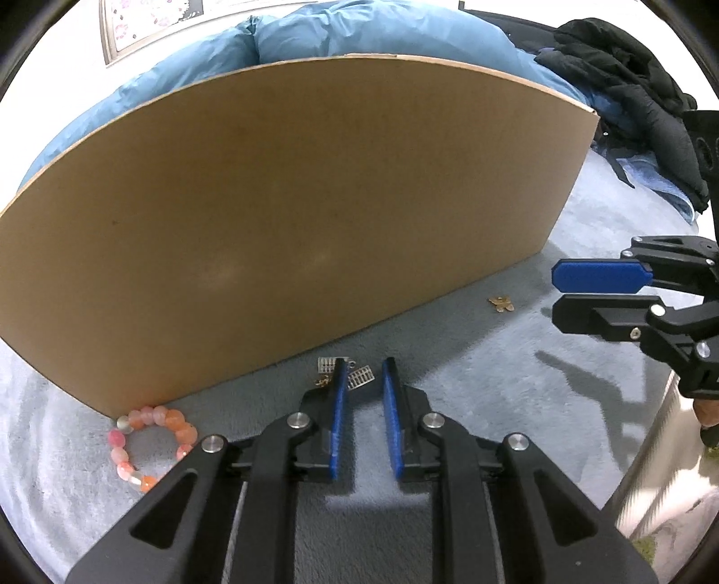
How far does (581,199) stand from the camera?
237 millimetres

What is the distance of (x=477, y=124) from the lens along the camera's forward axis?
64 mm

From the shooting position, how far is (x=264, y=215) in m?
0.062

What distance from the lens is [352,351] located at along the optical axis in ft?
0.403

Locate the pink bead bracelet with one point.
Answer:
[148,443]

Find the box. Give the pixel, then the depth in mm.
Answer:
(279, 216), 64 mm

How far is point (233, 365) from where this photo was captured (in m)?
0.104

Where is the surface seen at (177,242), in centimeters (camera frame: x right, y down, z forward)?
(-4.4, -1.5, 5.5)

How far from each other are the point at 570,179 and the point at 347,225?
0.140m

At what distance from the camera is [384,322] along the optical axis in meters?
0.132

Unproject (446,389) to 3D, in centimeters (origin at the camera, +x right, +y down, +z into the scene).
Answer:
(3.7, 3.7, 11.0)

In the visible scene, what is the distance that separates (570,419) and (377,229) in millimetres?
122

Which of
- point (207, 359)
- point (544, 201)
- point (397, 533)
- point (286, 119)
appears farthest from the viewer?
point (544, 201)

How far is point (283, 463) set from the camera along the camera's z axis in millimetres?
60

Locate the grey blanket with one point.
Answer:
(450,360)

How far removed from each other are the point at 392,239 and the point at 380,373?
5.8 cm

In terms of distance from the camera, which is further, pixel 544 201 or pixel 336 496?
pixel 544 201

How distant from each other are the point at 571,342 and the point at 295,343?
0.145 meters

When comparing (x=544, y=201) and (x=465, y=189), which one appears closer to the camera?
(x=465, y=189)

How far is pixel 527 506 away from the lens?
41 mm
